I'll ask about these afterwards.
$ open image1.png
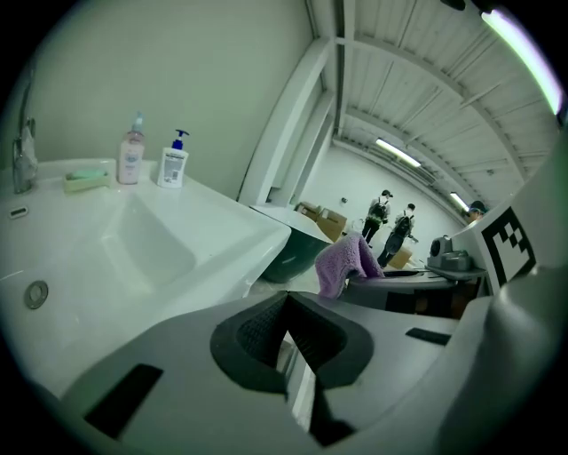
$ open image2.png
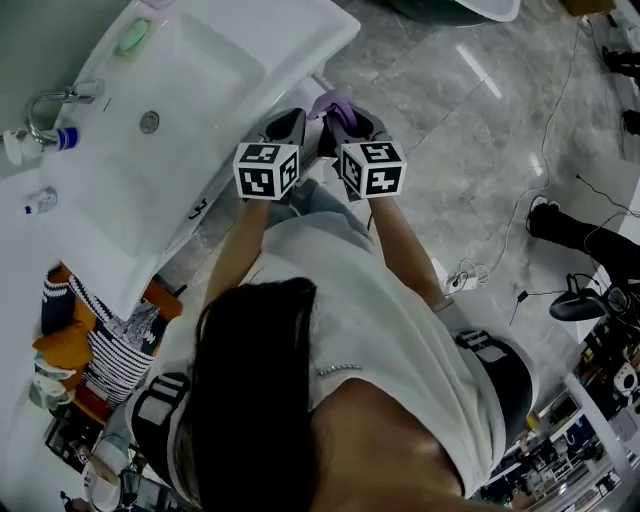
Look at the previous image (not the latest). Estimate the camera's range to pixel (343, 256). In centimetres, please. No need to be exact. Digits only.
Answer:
9
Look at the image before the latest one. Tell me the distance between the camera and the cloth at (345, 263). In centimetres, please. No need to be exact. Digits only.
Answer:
9
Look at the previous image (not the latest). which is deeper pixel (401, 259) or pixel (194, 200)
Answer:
pixel (401, 259)
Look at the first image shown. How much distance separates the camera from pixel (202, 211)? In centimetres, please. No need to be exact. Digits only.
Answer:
27
